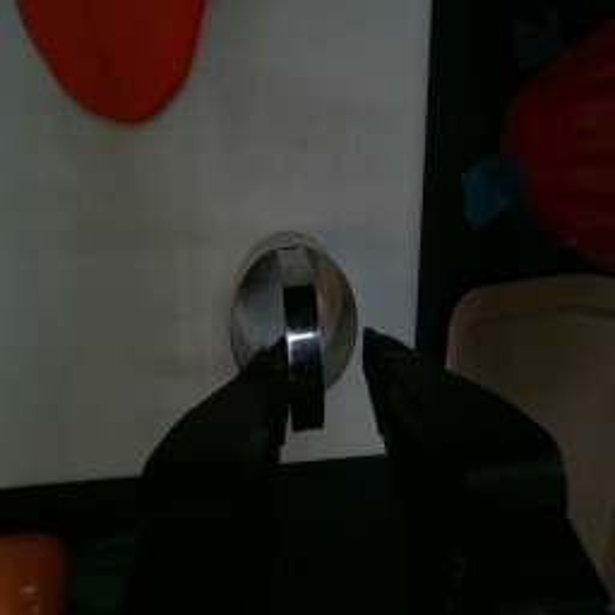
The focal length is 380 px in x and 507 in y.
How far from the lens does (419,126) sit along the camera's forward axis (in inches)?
7.96

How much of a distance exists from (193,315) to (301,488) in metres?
0.099

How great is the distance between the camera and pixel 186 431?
3.26 inches

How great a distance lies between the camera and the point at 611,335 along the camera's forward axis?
228 millimetres

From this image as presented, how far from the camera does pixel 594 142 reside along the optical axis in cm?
14.6

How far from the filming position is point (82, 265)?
0.635ft

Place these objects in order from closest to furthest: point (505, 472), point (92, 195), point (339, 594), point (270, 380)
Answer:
point (505, 472) → point (270, 380) → point (92, 195) → point (339, 594)

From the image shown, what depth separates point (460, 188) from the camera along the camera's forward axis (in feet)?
0.685

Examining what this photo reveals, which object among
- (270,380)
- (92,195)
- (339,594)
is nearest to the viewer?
(270,380)

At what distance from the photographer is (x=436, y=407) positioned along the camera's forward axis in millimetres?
88

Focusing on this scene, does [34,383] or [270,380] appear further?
[34,383]

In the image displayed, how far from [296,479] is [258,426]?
5.81 inches

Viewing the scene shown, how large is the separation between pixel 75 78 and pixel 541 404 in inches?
11.32

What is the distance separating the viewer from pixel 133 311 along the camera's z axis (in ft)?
0.658

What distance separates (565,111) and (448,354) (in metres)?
0.104

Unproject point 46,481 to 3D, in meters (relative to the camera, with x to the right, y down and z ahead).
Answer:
(-0.144, 0.073, 0.208)

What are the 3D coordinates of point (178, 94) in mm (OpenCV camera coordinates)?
(-63, -79, 186)

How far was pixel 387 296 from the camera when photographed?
0.214m

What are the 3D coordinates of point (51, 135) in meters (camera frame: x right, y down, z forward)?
(-0.124, -0.063, 0.182)

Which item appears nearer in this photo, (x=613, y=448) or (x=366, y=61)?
(x=366, y=61)

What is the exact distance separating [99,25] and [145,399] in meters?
0.140

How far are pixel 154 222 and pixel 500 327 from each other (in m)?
0.199

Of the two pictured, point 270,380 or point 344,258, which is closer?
point 270,380
